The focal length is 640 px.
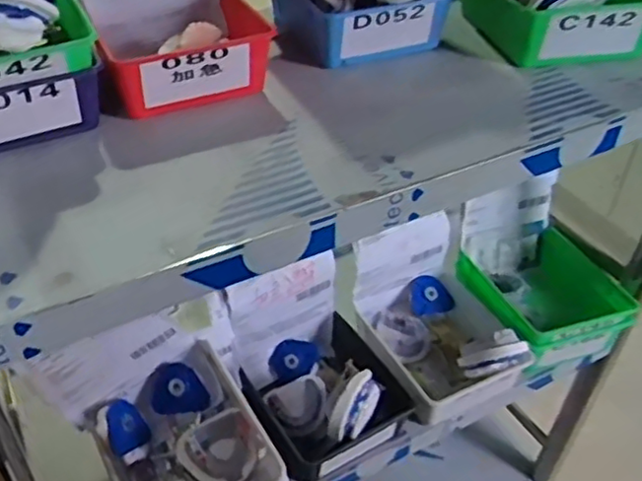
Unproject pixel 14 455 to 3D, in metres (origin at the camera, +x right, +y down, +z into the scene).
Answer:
(-0.228, 0.160, 0.468)

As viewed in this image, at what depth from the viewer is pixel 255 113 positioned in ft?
1.910

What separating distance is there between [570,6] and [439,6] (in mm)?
118

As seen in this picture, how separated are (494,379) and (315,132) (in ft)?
1.318

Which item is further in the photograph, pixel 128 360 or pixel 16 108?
pixel 128 360

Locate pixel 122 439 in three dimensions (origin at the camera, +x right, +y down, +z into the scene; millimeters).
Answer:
(-204, 203, 657)

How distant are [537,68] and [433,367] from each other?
0.385 meters

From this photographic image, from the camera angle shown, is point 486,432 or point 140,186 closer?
point 140,186

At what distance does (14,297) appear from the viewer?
0.397m

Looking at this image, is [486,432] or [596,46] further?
[486,432]

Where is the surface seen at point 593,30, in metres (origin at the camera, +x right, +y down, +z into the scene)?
(0.262, -0.206, 0.646)

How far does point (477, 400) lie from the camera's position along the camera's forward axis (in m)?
0.806

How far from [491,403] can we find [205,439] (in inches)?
14.59

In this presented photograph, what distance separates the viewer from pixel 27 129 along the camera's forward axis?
0.510m

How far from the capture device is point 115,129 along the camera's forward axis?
55.2 cm

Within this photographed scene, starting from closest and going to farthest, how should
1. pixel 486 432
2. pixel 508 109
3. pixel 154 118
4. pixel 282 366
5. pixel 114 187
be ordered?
pixel 114 187 < pixel 154 118 < pixel 508 109 < pixel 282 366 < pixel 486 432

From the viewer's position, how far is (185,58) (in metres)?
0.544

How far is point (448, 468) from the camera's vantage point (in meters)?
1.206

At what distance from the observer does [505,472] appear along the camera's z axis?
1177 millimetres

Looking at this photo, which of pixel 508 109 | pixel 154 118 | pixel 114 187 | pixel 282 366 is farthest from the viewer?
pixel 282 366

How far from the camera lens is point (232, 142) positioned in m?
0.542

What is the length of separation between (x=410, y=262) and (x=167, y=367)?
34.7 centimetres

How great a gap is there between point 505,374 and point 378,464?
0.182 m
